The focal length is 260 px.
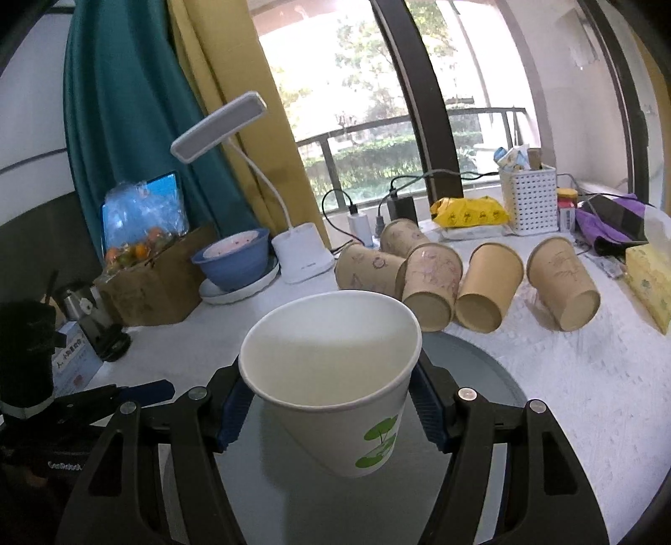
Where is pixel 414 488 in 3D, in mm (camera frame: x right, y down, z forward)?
(52, 132, 113)

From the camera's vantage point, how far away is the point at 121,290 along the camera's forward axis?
403 millimetres

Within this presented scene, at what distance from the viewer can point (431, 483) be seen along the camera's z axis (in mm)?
112

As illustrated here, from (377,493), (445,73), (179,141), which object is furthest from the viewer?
(445,73)

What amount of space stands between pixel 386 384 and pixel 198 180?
62.1cm

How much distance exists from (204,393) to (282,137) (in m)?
0.456

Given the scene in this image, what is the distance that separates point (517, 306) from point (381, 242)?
0.228 meters

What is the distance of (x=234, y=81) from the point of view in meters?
0.349

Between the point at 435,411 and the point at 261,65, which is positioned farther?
the point at 261,65

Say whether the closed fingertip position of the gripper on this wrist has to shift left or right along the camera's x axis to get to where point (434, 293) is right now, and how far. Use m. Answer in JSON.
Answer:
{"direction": "right", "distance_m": 0.092}

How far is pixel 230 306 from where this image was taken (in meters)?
0.434

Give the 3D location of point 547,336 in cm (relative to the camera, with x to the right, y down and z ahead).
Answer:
(20.4, 5.8, 17.5)

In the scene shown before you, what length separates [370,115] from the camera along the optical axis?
64.81 inches

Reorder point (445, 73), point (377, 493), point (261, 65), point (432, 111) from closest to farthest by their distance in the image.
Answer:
point (377, 493)
point (261, 65)
point (432, 111)
point (445, 73)

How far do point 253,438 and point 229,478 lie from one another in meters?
0.044

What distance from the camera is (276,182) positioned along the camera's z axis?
45.6 cm

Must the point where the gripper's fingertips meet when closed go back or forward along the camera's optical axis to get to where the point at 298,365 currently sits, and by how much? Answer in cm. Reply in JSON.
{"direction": "back", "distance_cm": 4.2}

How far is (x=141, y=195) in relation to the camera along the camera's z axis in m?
0.442

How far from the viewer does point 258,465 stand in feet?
0.501

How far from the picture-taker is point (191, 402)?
6.6 cm

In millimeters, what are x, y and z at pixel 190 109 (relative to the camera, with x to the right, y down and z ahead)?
(-272, -321, 367)

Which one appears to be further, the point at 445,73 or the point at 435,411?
the point at 445,73

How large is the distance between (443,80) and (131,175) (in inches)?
95.20

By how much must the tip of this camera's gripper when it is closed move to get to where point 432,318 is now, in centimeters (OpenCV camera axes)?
(9.8, 0.6, 10.8)

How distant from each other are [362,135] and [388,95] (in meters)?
0.387

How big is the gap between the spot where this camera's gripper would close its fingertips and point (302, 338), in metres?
0.036

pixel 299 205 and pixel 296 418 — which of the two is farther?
pixel 299 205
